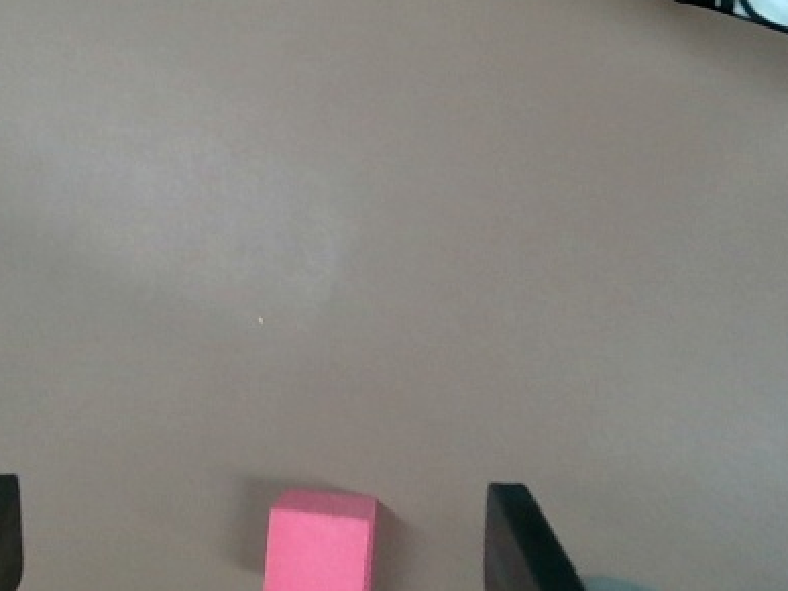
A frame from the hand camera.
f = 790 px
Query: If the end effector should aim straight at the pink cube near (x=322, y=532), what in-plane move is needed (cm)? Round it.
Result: 2 to the right / 14 down
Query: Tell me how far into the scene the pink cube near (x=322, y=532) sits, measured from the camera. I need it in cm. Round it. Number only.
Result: 46
